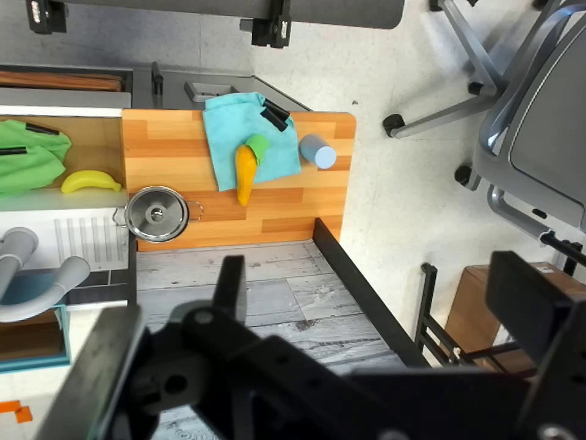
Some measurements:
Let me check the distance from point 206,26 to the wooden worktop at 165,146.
58 centimetres
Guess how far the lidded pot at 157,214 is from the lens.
69 centimetres
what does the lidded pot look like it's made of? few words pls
Shiny metal, with a glass-looking lid
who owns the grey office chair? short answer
Can't tell from a photo
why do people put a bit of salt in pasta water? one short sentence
It seasons the pasta as it cooks.
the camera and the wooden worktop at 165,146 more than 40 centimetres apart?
yes
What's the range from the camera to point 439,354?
169 centimetres
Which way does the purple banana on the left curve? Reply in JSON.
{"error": "wrong colour", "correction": "the banana on the left is yellow, not purple"}
